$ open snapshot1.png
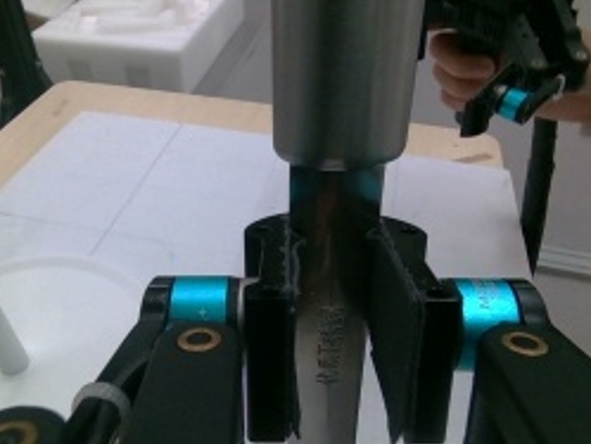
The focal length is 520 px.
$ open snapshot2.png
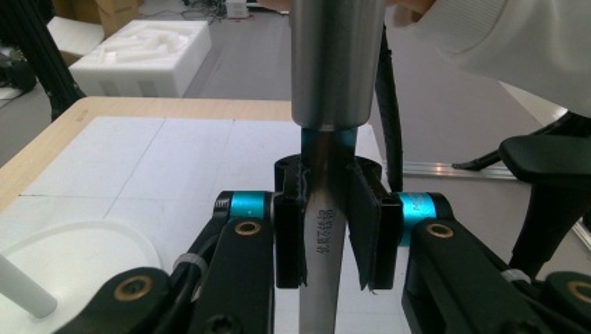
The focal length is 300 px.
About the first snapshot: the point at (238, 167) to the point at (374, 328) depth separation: 45.2 cm
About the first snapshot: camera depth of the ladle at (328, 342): 10.0 cm
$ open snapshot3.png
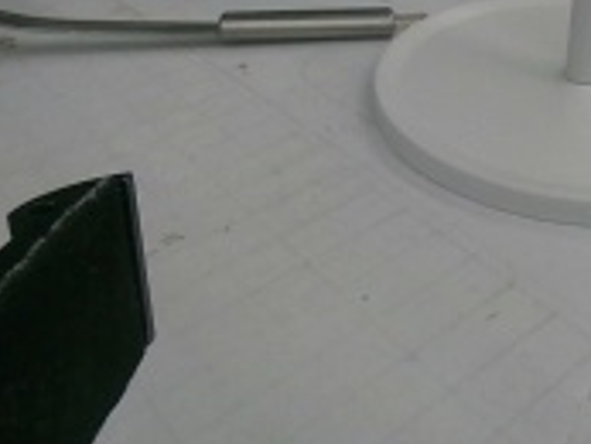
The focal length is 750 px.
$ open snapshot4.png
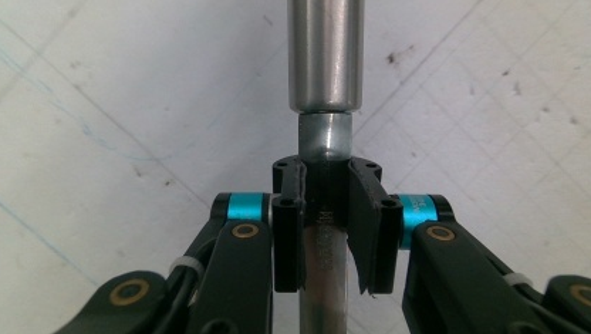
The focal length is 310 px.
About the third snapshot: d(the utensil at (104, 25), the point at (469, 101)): 22.8 cm
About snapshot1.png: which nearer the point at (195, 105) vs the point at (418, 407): the point at (418, 407)
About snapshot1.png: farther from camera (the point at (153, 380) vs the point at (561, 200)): the point at (561, 200)
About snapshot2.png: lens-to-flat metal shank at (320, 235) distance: 10.0 cm
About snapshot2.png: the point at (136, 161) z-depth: 45.8 cm
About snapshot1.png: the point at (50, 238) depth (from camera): 45.3 cm
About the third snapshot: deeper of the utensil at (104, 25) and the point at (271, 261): the utensil at (104, 25)
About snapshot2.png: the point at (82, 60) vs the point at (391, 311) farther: the point at (82, 60)
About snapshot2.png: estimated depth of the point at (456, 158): 146.4 cm
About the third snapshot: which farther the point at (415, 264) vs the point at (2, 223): the point at (2, 223)
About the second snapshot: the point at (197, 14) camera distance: 297.2 cm
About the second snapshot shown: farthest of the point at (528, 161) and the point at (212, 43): the point at (212, 43)
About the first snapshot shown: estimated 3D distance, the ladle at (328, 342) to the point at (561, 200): 167.2 cm
